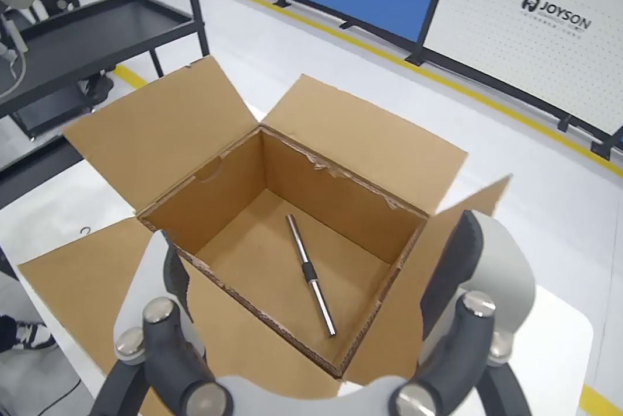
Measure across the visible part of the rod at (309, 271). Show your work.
Real span ≈ 21.0 cm
Opposite edges: (288, 215), (333, 336)
Span in the image = √((333 - 288)² + (336 - 215)²) = 129 px
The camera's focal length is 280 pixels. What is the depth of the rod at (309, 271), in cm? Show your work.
Distance from the camera = focal length × real span / span in the image = 280 × 21.0 / 129 = 45.6 cm
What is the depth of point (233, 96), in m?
0.424
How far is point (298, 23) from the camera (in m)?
2.389
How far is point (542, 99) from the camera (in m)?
1.812
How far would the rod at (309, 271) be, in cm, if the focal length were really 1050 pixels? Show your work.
Distance from the camera = focal length × real span / span in the image = 1050 × 21.0 / 129 = 170.9 cm
